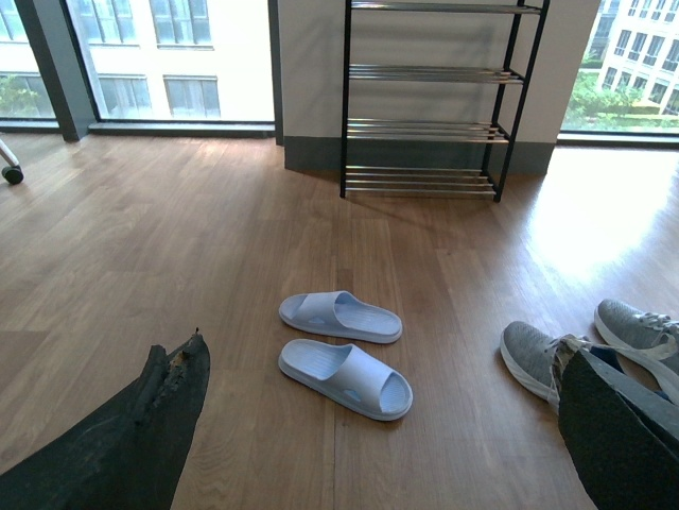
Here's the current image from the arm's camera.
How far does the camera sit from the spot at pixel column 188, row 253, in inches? About 40.9 inches from the camera.
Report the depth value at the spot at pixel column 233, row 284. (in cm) Maybe 93.3 centimeters.
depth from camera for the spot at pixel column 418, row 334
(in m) I'd estimate 0.809 meters.
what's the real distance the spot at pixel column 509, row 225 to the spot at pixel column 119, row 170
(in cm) roughly 131.9 centimeters
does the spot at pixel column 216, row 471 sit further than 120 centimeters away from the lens no
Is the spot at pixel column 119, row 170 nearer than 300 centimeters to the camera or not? yes
